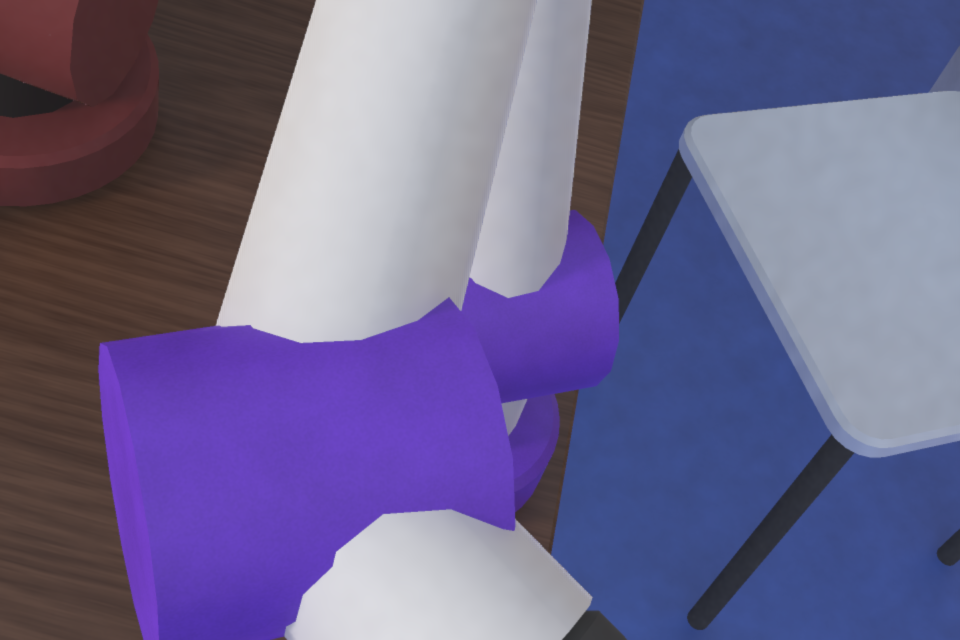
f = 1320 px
Of point 612,244 and point 674,5, is the latter farther from the camera? yes
What's the depth to point 73,26? 55.4 centimetres
Looking at this photo, would you say point 92,166 is nearer to the camera than point 738,47? yes
Depth-wise, how much farther is point 510,323 than point 444,315? 18.7 centimetres
If I drew a straight line from point 92,166 to point 612,244, how long would it be? 137.6 centimetres
How far off is point 674,5 from point 73,26? 189.6 centimetres
